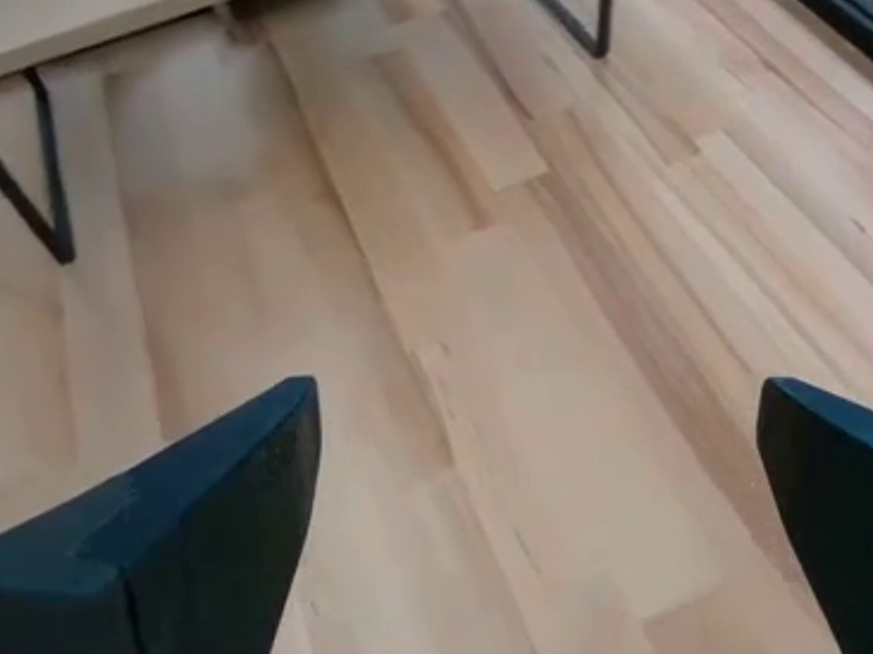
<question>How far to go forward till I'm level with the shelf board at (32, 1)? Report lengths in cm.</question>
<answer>approximately 34.8 centimeters</answer>
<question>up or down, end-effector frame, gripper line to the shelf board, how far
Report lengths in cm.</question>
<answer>4.7 centimeters up</answer>
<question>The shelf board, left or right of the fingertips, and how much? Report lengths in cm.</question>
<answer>25.5 centimeters left</answer>
